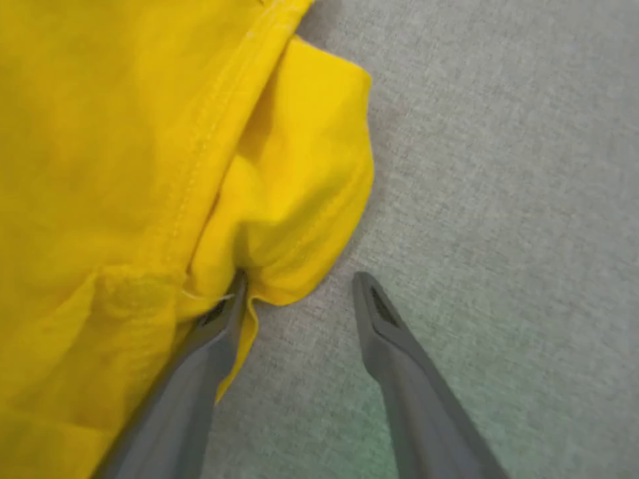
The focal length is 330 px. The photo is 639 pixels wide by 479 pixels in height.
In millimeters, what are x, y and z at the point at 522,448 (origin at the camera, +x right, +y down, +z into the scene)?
(64, 66, 105)

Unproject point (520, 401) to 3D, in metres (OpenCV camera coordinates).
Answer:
(0.064, 0.052, 0.107)

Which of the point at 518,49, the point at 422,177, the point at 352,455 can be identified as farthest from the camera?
the point at 518,49

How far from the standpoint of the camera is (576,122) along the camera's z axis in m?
0.135

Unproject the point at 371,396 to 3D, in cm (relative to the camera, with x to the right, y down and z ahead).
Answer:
(1.5, 4.6, 9.6)

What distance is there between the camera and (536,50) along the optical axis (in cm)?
14.1

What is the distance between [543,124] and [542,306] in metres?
0.071

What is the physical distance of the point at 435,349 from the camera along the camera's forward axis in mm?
106

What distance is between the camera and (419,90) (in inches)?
4.94

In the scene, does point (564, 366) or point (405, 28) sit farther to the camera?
point (405, 28)

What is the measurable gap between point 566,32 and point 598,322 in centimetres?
12.6

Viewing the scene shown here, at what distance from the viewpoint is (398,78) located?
4.93 inches

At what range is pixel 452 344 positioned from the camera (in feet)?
0.351

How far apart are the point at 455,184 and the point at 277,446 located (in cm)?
10.3

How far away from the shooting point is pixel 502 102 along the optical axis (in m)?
0.131

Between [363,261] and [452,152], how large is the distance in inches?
2.10

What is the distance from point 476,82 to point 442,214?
0.059 meters

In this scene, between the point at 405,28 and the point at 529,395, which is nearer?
the point at 529,395

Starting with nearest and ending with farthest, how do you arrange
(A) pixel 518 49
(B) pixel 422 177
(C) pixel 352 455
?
(C) pixel 352 455, (B) pixel 422 177, (A) pixel 518 49

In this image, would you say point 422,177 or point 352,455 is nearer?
point 352,455

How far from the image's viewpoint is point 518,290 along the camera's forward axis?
0.114 m

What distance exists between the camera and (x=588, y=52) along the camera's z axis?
0.480 ft
